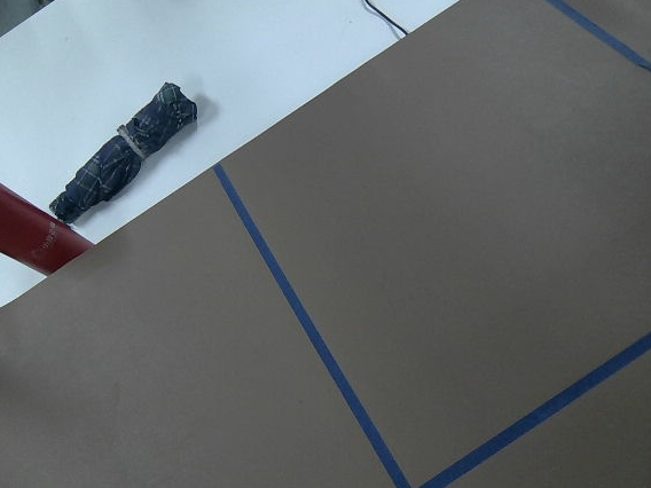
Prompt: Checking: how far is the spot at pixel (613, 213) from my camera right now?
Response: 17.8 in

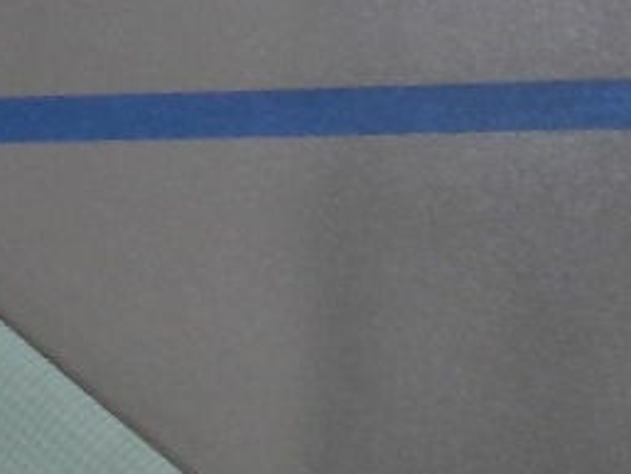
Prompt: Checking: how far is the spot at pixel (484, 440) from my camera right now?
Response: 7.5 in

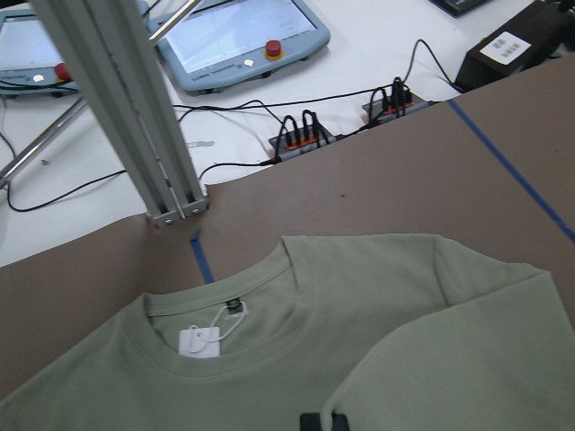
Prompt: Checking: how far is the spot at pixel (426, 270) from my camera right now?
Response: 18.0 in

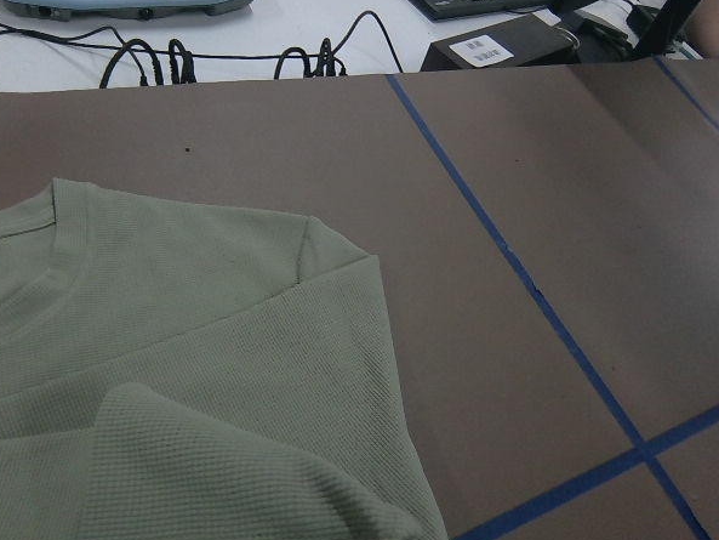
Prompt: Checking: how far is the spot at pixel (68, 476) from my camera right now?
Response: 10.6 in

